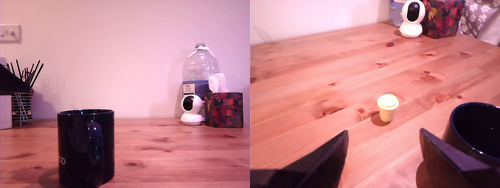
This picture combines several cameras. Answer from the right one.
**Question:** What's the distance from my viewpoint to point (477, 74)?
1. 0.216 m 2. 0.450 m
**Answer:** 2. 0.450 m

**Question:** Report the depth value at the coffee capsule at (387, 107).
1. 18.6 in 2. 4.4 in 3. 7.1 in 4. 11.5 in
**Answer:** 4. 11.5 in

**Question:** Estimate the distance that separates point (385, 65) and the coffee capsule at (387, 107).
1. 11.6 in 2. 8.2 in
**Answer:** 2. 8.2 in

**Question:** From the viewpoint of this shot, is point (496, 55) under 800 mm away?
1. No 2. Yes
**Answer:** 2. Yes

